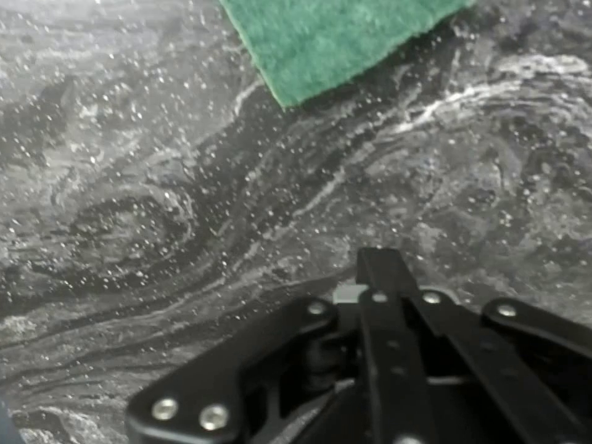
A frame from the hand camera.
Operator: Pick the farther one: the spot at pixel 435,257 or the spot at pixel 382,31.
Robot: spot at pixel 435,257
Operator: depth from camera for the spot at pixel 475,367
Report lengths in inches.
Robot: 3.6
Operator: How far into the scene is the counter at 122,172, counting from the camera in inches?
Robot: 8.3
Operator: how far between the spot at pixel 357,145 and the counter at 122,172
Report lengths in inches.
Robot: 4.3
